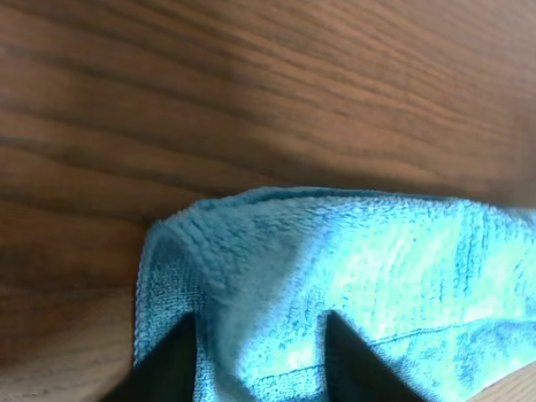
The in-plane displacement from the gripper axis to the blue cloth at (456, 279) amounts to 10.3 cm right and 4.9 cm down.
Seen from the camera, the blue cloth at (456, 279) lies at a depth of 18.8 cm.
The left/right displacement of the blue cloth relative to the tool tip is 10.3 cm right.
